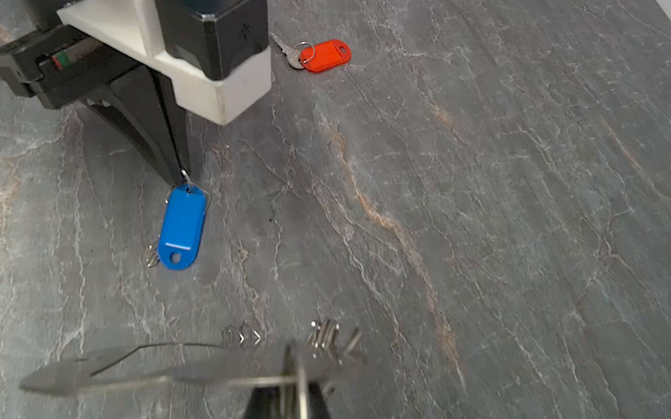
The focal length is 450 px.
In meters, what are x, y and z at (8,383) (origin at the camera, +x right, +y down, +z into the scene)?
(-0.151, 0.075, 0.204)

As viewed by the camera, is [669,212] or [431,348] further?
[669,212]

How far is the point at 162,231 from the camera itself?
246mm

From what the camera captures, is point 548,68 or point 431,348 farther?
point 548,68

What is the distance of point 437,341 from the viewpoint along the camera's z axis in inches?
11.40

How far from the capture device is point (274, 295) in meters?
0.265

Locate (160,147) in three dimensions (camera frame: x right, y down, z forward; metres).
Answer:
(-0.095, -0.032, 0.233)

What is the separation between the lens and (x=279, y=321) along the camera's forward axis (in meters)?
0.260

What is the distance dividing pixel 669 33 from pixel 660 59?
0.202 ft

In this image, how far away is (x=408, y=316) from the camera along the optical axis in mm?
289

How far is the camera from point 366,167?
1.062 feet

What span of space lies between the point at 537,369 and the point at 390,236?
4.40 inches

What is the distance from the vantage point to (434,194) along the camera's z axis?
13.20 inches

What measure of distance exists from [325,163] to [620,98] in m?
0.324

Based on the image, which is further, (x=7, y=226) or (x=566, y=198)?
(x=566, y=198)

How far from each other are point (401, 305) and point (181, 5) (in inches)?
8.34

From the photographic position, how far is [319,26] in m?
0.368

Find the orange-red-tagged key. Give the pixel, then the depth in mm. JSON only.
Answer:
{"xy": [324, 54], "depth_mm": 350}
